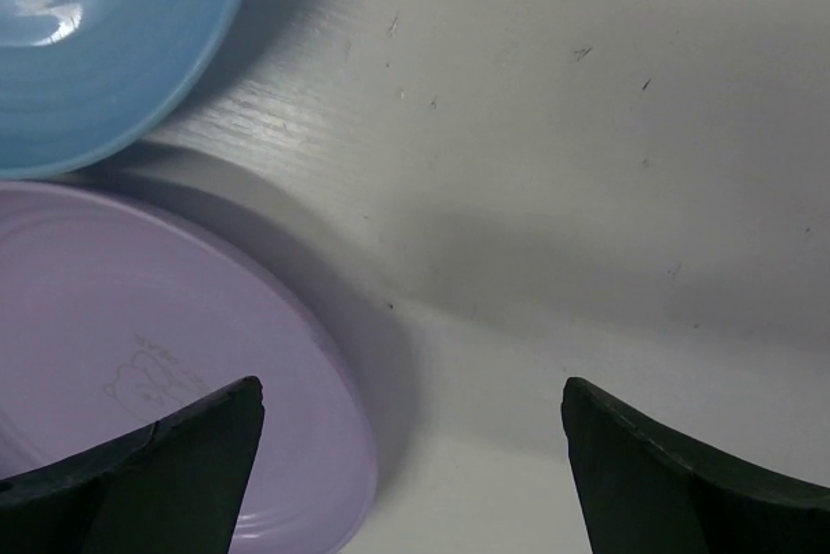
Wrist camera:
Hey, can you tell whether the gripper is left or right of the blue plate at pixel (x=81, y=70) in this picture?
right
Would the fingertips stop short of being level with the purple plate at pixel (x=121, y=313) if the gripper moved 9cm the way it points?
no
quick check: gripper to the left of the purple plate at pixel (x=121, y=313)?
no
